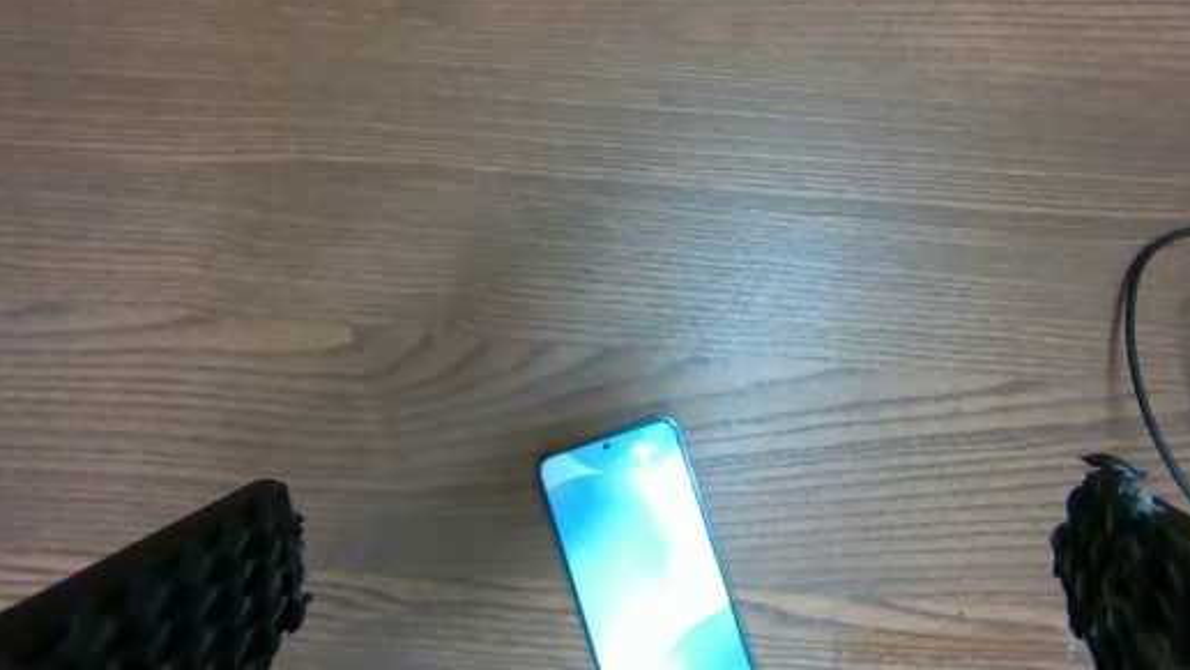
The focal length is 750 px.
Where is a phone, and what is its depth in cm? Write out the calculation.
Pixel: (620, 486)
Endpoints: (571, 584), (711, 540)
Apparent size = sqrt((711 - 571)^2 + (584 - 540)^2) = 147 px
True size: about 7.5 cm
Distance from the camera = focal length * true size / apparent size = 750 * 7.5 / 147 = 38.3 cm
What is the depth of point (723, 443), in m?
0.399
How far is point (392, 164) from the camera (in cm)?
40.4
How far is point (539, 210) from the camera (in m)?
0.407
